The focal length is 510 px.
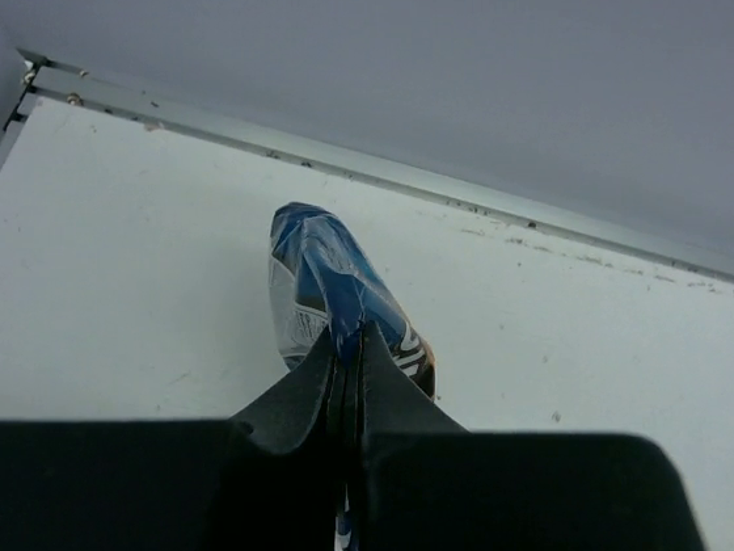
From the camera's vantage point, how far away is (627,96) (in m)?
0.35

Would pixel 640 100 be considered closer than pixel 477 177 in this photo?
Yes

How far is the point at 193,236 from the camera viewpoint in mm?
405

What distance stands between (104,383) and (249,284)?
4.82 inches

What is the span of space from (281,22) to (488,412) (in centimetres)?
32.5

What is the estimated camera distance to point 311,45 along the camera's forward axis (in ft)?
1.20

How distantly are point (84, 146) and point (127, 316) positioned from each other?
0.494 feet

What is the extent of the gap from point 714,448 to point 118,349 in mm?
480

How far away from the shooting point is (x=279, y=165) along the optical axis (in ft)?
1.44

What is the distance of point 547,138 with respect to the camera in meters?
0.41

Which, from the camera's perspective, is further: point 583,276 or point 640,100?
point 583,276

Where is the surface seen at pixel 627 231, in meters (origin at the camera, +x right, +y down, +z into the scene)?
(0.246, -0.041, 0.475)

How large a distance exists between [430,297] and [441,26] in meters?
0.20

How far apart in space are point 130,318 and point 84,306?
1.33 inches

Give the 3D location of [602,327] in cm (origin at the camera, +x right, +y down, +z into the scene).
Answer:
(20.4, 4.5, 43.6)

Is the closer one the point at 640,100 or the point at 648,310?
the point at 640,100

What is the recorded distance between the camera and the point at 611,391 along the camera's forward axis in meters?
0.42

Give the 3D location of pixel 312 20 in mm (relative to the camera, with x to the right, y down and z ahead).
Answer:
(-37, -174, 347)

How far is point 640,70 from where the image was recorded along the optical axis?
1.076ft

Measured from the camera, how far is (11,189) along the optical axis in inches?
15.52

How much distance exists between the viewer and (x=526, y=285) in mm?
438
